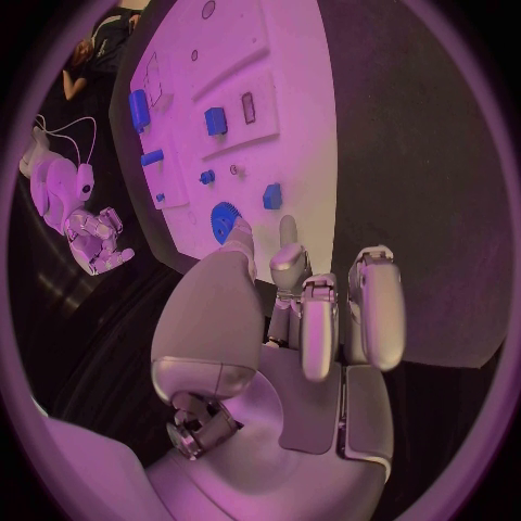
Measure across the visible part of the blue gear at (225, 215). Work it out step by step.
Actual size ≈ 4.4 cm
Opposite edges: (214, 232), (232, 205)
Apparent size = sqrt((232 - 214)^2 + (232 - 205)^2) = 32 px
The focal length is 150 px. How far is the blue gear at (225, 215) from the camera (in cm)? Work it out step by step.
Depth = focal length * actual size / apparent size = 150 * 4.4 / 32 = 20.6 cm
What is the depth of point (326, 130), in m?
0.10
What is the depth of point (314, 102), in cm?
9.2
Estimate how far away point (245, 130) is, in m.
0.13
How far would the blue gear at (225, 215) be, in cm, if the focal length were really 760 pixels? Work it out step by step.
Depth = focal length * actual size / apparent size = 760 * 4.4 / 32 = 104.5 cm
